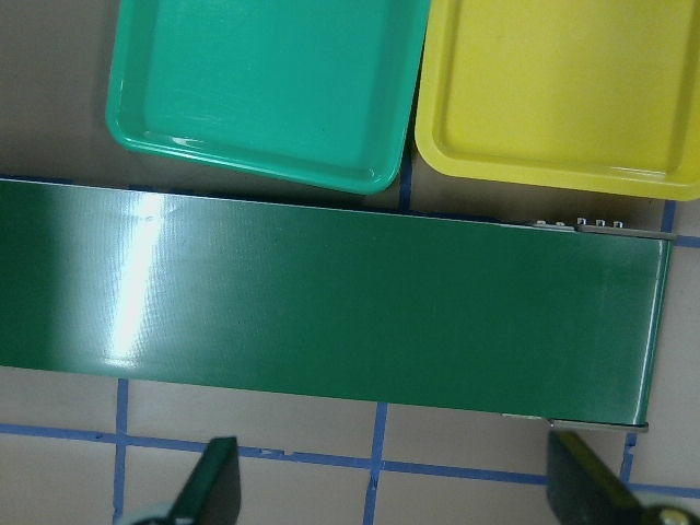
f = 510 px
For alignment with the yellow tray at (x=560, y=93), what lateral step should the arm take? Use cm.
16.7 cm to the right
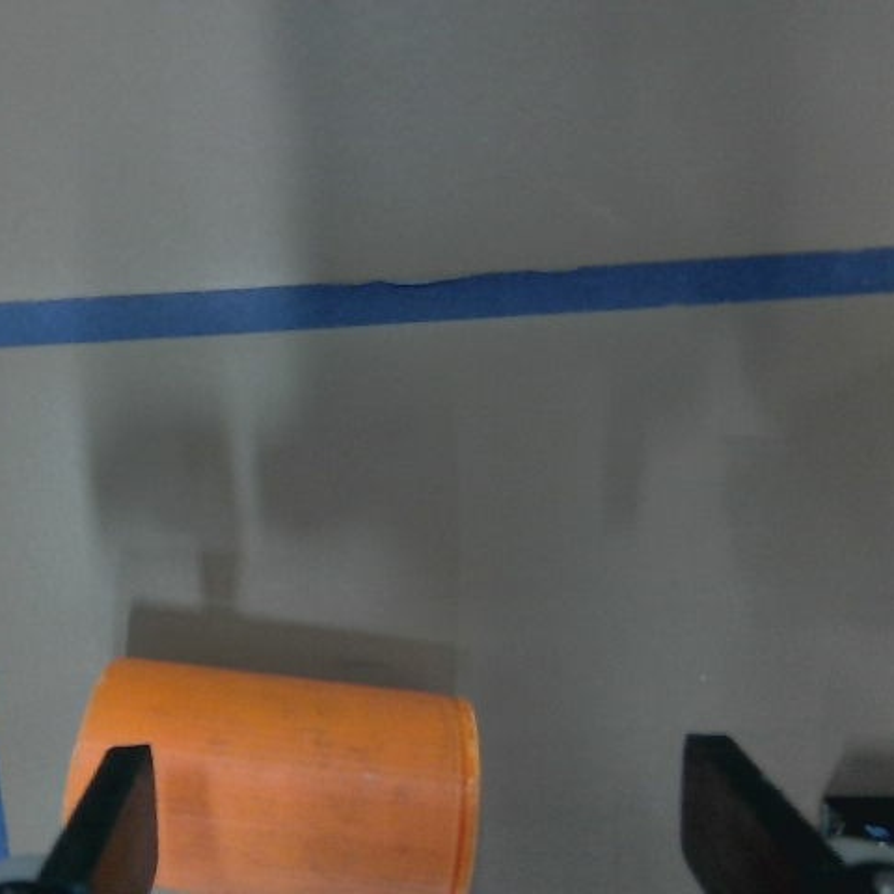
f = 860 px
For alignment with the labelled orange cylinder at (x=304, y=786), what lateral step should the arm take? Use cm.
2.0 cm to the left
